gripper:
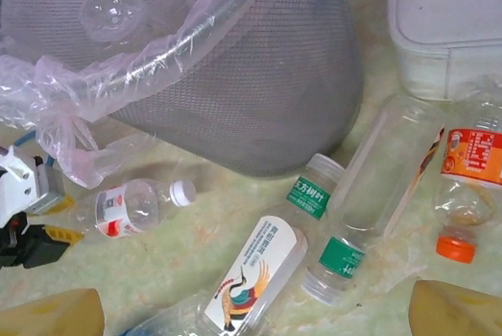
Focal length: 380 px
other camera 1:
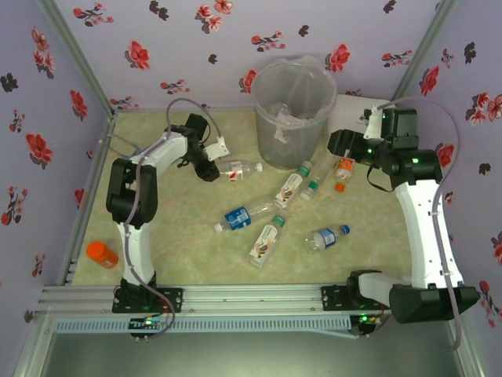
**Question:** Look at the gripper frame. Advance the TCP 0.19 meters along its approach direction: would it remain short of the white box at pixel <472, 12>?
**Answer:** yep

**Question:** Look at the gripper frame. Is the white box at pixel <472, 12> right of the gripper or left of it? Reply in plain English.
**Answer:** For alignment with the white box at pixel <472, 12>, the direction of travel is right.

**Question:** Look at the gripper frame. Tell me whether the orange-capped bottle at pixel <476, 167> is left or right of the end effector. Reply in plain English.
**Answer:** For alignment with the orange-capped bottle at pixel <476, 167>, the direction of travel is right.

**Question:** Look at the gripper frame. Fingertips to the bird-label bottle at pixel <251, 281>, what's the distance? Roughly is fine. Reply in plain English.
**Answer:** The Euclidean distance from the gripper fingertips to the bird-label bottle at pixel <251, 281> is 0.27 meters.

